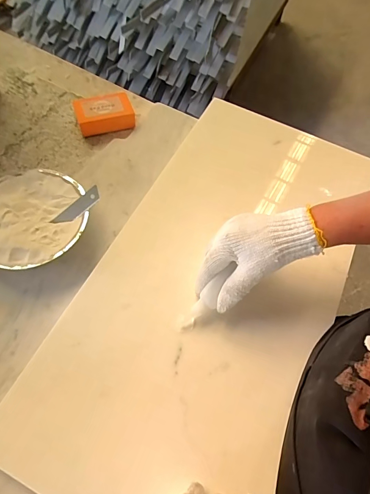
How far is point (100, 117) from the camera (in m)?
0.537
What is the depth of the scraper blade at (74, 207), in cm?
43.0
